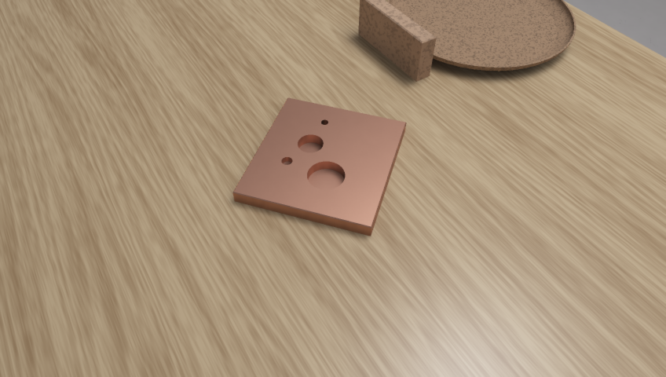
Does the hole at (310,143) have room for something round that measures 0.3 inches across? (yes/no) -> Yes
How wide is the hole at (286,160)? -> 0.3 inches
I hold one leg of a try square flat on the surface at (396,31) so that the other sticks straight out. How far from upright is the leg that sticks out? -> 90 deg
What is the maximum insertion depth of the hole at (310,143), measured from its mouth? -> 0.3 inches
